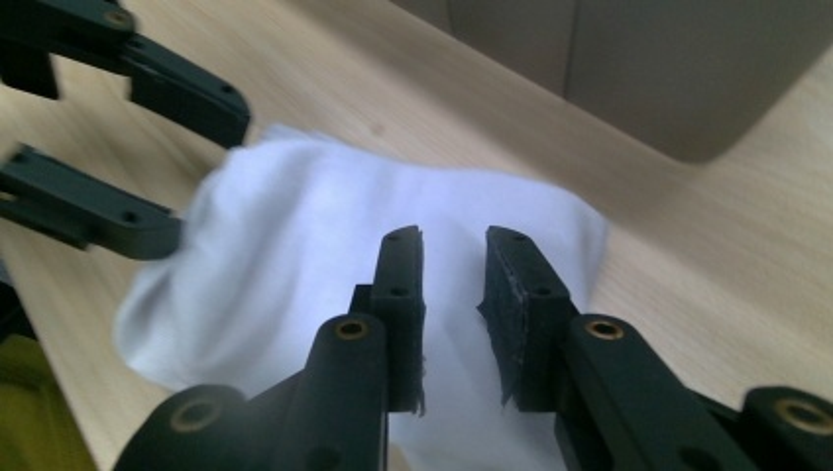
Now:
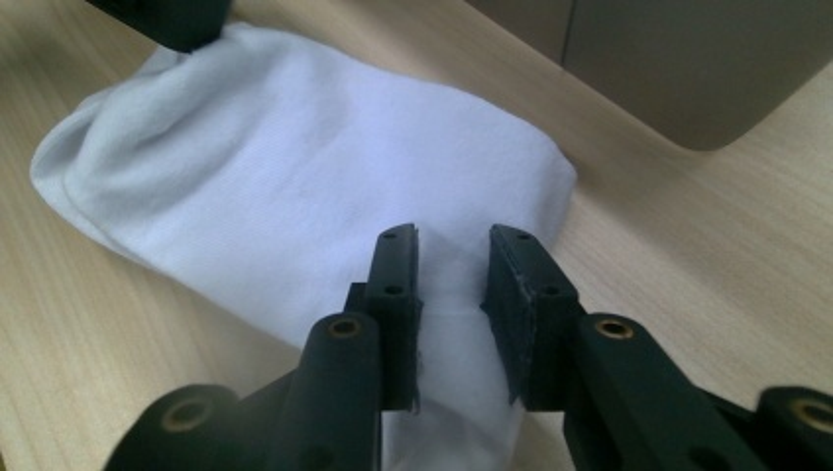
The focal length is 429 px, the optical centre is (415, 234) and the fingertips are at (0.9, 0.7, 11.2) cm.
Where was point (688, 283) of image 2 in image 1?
[698, 282]
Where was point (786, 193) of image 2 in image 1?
[777, 194]
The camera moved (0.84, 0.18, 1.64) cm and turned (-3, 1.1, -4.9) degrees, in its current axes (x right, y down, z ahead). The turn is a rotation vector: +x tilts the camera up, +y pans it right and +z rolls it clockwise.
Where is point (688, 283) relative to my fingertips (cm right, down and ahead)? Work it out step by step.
Match in image 1: (698, 282)
Lens distortion: small
Without the rotation = (698, 282) rotated by (3, -1.1, 4.9) degrees = (681, 282)
Parallax in x = 681 - 688 = -7 px, too small to triangulate
Estimated depth ≈ 11.5 cm
Right of the camera = (x - centre x) · depth / focal length = (688 - 415) · 11.5 / 429 = 7.3 cm
Down from the camera = (y - centre y) · depth / focal length = (283 - 234) · 11.5 / 429 = 1.3 cm
From the fingertips = (right, down, depth) - fingertips = (7.3, 1.3, 11.5) - (0.9, 0.7, 11.2) = (6.4, 0.6, 0.3) cm
Between the fingers? no
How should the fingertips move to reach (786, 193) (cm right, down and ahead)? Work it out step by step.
Match in image 1: (777, 194)
Lens distortion: small
Without the rotation = (777, 194) rotated by (3, -1.1, 4.9) degrees = (768, 203)
Parallax in x = 768 - 786 = -18 px
Pixels from centre = 768 - 415 = 353 px
Depth = (focal length · move right - pixels from centre · move ahead) / parallax = (429 · 0.84 - 353 · 1.64) / (-18) = (360.36 - 578.92) / (-18) = -218.56 / (-18) = 12.1 cm
Right of the camera ≈ 10.6 cm
Down from the camera ≈ -1.2 cm
From the fingertips = (right, down, depth) - fingertips = (10.6, -1.2, 12.1) - (0.9, 0.7, 11.2) = (9.7, -1.9, 0.9) cm
Between the fingers? no
